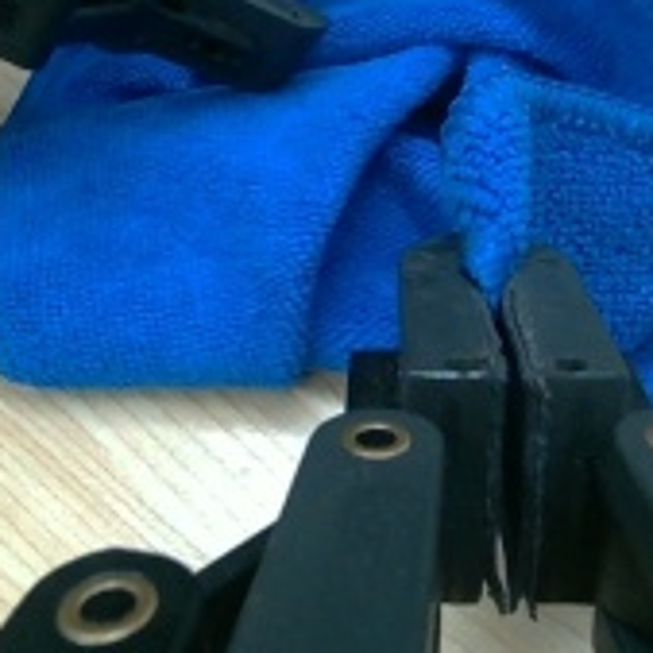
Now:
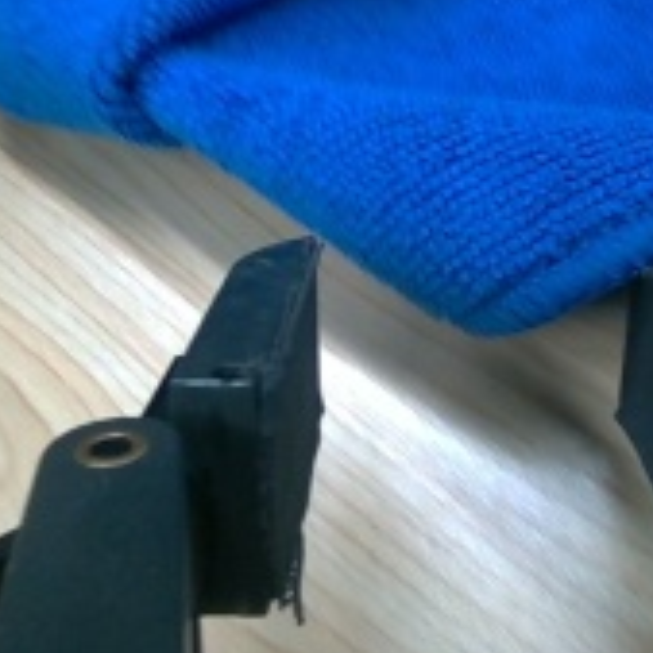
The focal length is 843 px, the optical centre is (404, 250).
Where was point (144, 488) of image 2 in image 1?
on the gripper
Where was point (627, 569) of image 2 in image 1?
out of view
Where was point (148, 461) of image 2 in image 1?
on the gripper
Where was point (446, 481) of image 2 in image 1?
out of view
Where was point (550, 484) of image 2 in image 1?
out of view
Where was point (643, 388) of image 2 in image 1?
on the gripper
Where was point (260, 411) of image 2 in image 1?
on the gripper
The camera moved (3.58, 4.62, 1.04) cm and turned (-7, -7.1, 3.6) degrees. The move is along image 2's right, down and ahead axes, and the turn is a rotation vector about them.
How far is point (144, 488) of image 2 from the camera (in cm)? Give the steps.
Same point in image 1: it moves with the camera, so can't triangulate
Depth ≈ 6.1 cm
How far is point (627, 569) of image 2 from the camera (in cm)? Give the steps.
Same point in image 1: out of view, so can't triangulate
Depth ≈ 11.2 cm
